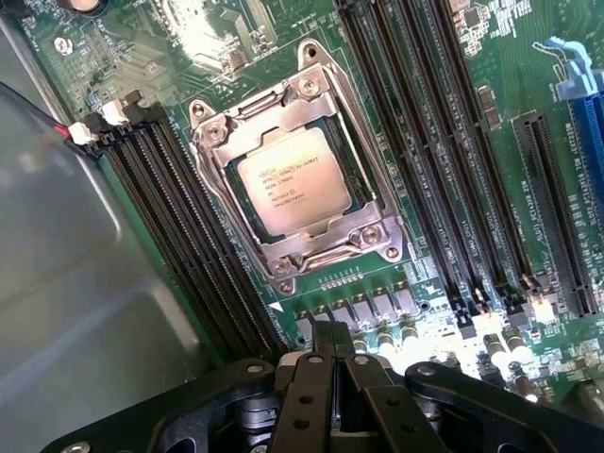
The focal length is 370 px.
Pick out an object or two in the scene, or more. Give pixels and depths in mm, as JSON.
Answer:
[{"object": "motherboard", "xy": [491, 123], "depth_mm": 149}]

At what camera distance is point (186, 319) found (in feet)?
0.696

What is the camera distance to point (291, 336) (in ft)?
0.661

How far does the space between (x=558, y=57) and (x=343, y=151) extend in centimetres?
8.7

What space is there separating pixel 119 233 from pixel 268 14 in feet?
0.415

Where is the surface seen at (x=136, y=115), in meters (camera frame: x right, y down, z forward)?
(-0.070, -0.049, 0.157)

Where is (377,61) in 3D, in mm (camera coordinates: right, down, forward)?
(30, -68, 148)

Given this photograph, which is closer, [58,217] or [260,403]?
[260,403]

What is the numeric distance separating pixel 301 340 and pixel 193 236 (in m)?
0.080

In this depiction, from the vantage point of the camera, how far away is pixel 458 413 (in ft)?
0.305

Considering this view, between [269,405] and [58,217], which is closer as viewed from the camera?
[269,405]

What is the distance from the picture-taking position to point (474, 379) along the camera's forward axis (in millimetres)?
97

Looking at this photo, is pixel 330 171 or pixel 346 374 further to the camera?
pixel 330 171

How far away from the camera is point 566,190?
15.3 centimetres

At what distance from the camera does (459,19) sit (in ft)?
0.458

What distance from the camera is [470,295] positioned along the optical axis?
170 mm

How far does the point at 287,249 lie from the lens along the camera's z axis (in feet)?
0.582

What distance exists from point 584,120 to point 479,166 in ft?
0.128
